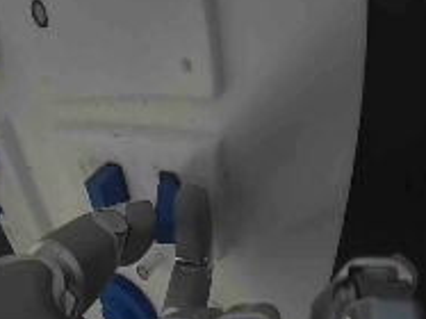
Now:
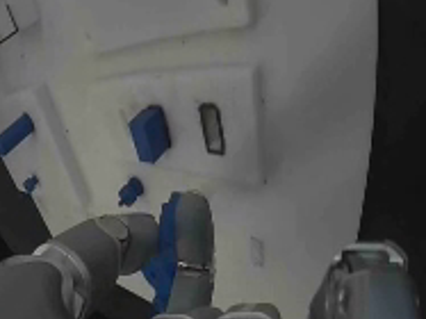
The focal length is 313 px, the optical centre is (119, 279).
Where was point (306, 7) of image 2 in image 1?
[280, 81]
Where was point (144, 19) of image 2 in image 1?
[102, 73]
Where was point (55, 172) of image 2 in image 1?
[18, 206]
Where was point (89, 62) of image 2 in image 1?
[49, 105]
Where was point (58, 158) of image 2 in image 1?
[20, 194]
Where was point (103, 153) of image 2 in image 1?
[64, 197]
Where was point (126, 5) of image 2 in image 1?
[84, 56]
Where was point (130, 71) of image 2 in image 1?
[90, 122]
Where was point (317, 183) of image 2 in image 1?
[281, 262]
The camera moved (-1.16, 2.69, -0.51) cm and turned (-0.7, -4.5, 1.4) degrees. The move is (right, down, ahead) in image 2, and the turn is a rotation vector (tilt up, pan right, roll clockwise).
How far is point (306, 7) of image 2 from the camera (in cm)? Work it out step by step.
Match in image 1: (280, 81)
Lens distortion: too large to triangulate
Depth by eye ≈ 8.9 cm
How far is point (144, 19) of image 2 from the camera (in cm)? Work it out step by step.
Match in image 1: (102, 73)
Lens distortion: too large to triangulate
Depth by eye ≈ 13.4 cm
